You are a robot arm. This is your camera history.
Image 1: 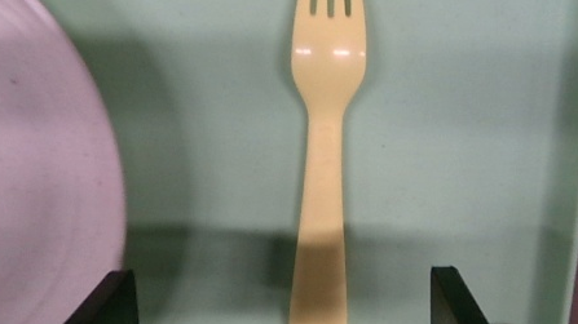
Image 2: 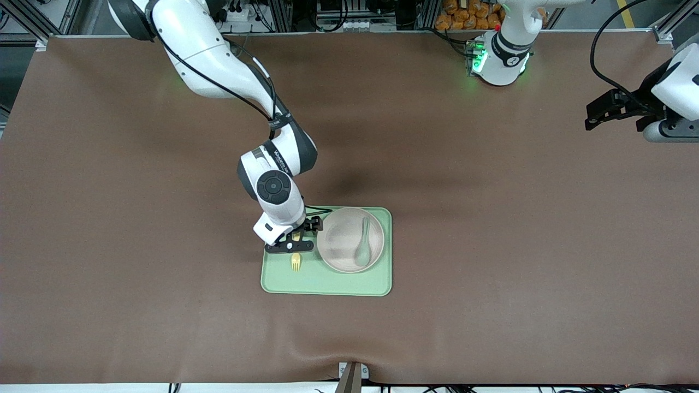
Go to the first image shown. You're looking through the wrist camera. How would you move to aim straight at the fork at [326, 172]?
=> 0.6 inches right; 1.2 inches up.
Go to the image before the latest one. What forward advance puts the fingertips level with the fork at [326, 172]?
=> ~0.8 inches.
